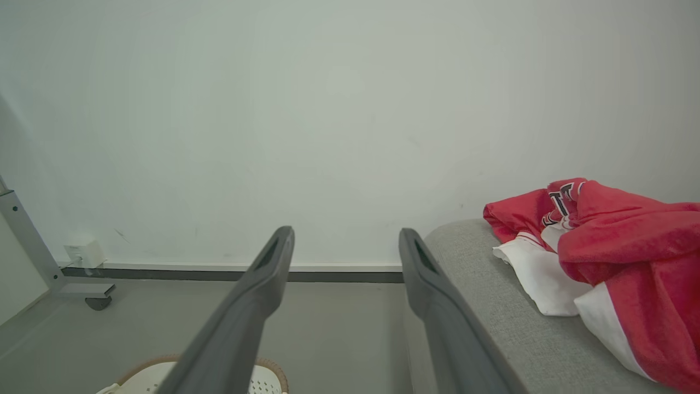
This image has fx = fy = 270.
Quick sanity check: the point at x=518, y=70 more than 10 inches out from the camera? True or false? true
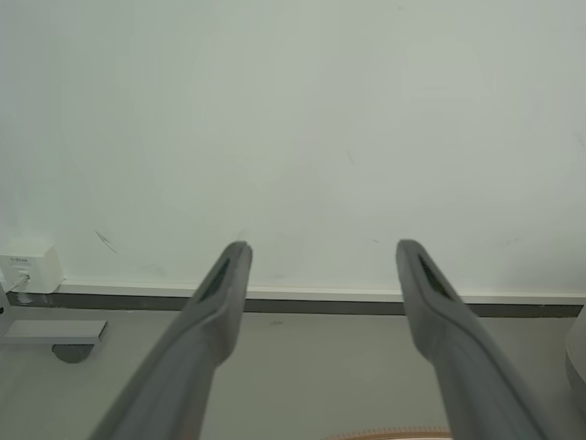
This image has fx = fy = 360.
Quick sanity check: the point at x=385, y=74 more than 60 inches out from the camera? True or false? false
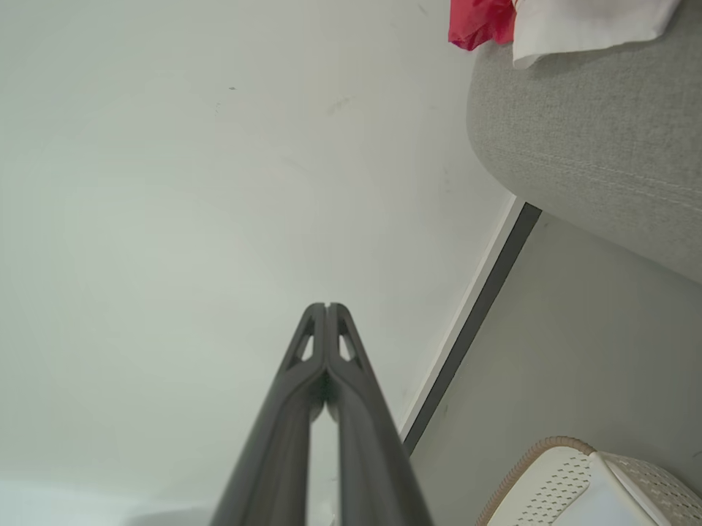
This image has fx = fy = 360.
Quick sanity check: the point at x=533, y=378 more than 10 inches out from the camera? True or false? true
